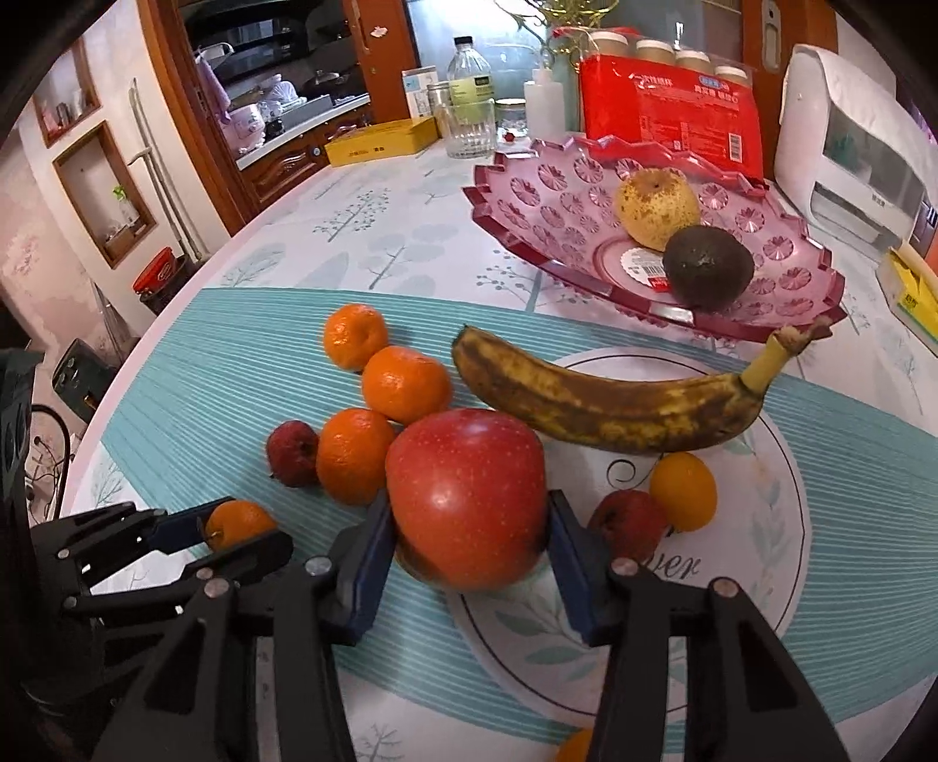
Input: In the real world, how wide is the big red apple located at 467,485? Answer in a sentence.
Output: That'd be about 5 centimeters.
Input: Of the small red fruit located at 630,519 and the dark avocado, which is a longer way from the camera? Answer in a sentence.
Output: The more distant is the dark avocado.
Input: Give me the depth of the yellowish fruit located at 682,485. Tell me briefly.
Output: Looks like 13 centimeters.
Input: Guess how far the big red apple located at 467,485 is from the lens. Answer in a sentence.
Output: I'd say 10 centimeters.
